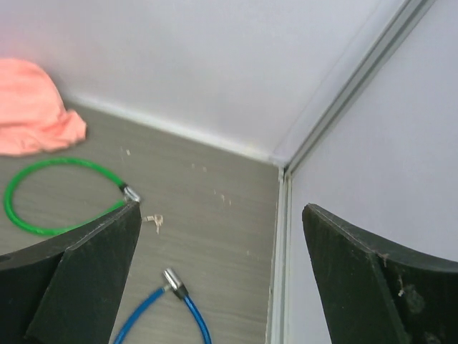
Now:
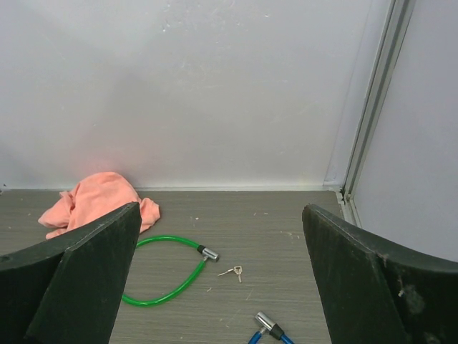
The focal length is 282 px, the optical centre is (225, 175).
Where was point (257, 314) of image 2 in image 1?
[166, 270]
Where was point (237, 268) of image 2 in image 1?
[158, 217]
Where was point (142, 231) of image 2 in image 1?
[58, 149]
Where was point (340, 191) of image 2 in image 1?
[283, 168]
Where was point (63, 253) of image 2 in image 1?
on the gripper
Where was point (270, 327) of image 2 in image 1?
[176, 286]
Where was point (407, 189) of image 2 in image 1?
[351, 189]
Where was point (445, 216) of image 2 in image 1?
[379, 226]
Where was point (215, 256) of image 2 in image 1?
[136, 199]
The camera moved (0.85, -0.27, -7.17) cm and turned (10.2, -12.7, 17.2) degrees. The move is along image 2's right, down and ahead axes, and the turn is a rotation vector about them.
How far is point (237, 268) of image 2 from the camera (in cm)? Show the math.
Match in image 1: (158, 217)
Lens distortion: small
With the camera's turn undone = (158, 217) rotated by (-10.2, 12.7, -17.2) degrees = (243, 277)
Shift in y = 277 - 268 = 9 px, too small to triangulate
Estimated depth ≈ 66.8 cm
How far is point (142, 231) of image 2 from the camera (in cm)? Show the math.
Match in image 1: (58, 149)
Lens distortion: small
With the camera's turn undone = (58, 149) rotated by (-10.2, 12.7, -17.2) degrees = (138, 236)
Shift in y = 236 - 231 = 5 px, too small to triangulate
Estimated depth ≈ 77.1 cm
